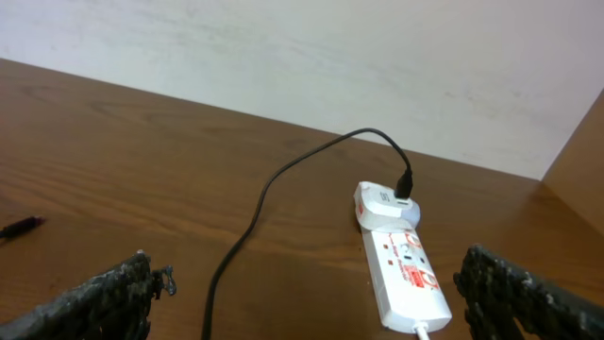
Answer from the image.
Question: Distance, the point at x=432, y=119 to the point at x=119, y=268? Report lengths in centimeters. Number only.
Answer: 63.2

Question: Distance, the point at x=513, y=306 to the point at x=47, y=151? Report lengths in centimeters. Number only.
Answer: 48.2

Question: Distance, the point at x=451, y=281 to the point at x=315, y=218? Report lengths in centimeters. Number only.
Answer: 17.3

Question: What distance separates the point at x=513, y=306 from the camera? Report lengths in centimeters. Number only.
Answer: 6.9

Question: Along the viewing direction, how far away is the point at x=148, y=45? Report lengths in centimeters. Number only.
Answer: 55.7

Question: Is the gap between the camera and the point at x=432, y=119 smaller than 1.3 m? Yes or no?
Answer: yes

